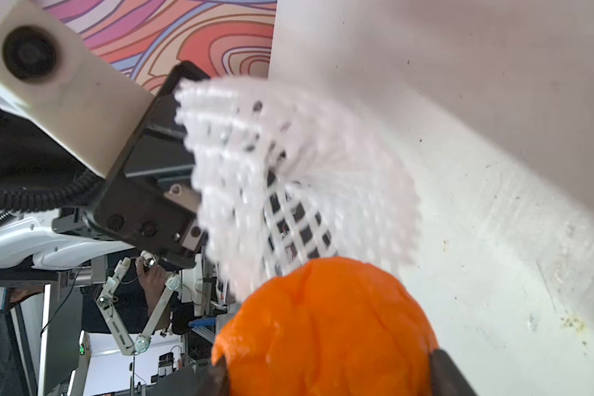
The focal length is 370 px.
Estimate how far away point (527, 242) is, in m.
0.168
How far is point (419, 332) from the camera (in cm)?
8.1
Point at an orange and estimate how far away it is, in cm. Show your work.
Pixel: (327, 344)
Endpoints: (228, 373), (429, 373)
Size in the image = 429 - 228 = 201 px
Real size ≈ 4.1 cm
Distance = focal length · real size / size in the image = 370 · 4.1 / 201 = 7.5 cm
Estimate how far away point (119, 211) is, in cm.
19.0
